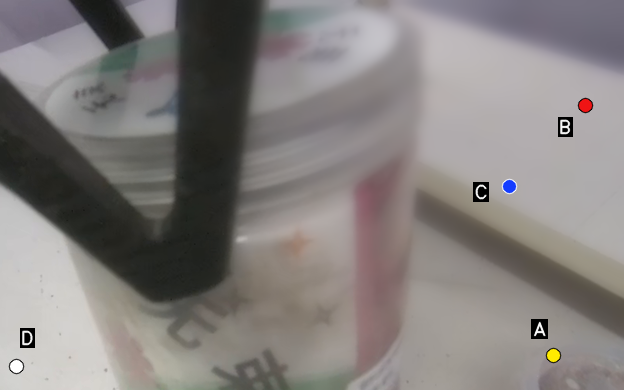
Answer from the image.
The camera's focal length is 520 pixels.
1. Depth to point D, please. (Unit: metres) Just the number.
0.262
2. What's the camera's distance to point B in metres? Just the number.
0.436
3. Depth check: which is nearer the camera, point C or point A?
point A
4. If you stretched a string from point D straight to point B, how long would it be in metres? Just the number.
0.409
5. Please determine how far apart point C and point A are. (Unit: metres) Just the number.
0.114
